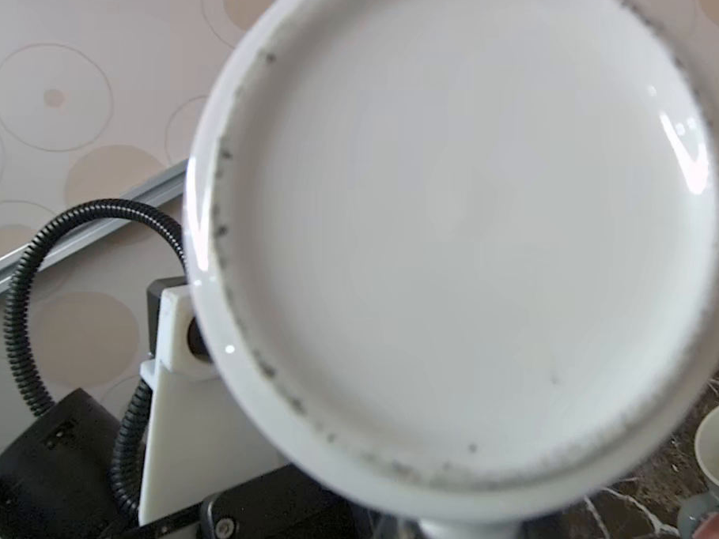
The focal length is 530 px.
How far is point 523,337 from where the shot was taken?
6.8 centimetres

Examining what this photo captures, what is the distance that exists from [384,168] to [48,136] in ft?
2.165

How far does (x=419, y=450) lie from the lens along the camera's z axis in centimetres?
6.8

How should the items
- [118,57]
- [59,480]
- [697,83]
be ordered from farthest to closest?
[118,57], [59,480], [697,83]

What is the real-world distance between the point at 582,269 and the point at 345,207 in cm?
3.2

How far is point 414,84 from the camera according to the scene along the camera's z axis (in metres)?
0.069

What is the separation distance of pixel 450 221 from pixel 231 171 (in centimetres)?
2.9

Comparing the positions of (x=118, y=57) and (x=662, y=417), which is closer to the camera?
(x=662, y=417)

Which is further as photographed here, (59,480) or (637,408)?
(59,480)

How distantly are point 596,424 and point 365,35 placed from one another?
0.183 feet

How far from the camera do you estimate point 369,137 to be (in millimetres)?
70

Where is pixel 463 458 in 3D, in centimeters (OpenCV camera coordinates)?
(1.4, 2.2, 6.8)

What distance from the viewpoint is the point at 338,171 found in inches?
2.81

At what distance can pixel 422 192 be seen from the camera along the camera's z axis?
0.070 meters

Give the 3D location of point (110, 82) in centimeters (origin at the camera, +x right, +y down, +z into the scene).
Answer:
(-26.2, -19.4, 63.1)

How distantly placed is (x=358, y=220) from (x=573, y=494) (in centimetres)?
4.2

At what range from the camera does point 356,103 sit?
0.070m

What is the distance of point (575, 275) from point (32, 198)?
0.687 metres

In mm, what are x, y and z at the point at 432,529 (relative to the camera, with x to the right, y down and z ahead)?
(11, 33, 77)

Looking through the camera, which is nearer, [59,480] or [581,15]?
[581,15]

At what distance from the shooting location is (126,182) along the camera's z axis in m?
0.658

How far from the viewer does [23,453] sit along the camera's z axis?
263 mm

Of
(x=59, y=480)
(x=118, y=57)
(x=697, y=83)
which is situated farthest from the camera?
(x=118, y=57)
